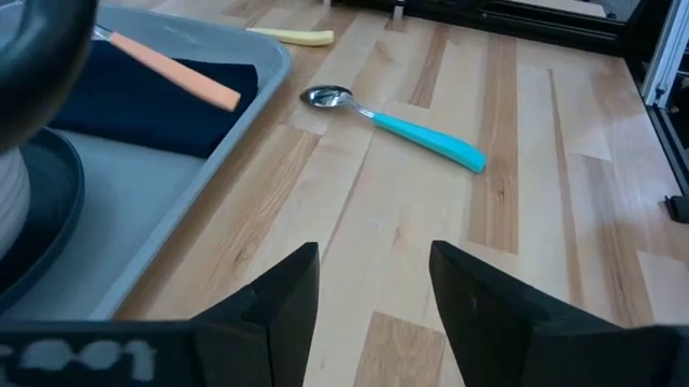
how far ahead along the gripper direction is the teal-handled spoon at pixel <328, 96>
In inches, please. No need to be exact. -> 11 inches
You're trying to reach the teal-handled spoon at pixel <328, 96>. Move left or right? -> Left
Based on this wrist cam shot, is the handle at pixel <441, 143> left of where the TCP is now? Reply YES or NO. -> NO
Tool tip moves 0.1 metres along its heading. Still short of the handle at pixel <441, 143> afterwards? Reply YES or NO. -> YES
